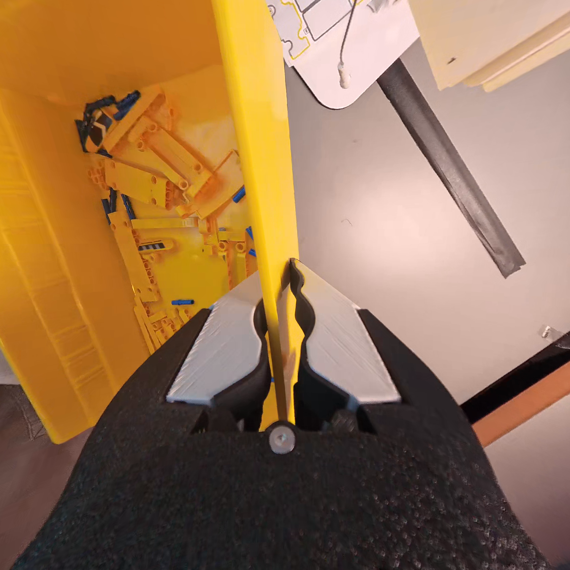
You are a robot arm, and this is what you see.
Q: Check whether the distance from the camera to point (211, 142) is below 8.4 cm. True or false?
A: False
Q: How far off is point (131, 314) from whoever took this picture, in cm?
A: About 24.6 cm
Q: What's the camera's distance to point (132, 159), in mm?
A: About 195 mm
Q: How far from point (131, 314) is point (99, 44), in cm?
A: About 20.8 cm
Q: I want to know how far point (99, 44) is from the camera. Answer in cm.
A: About 14.0 cm
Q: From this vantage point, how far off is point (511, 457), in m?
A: About 0.352 m
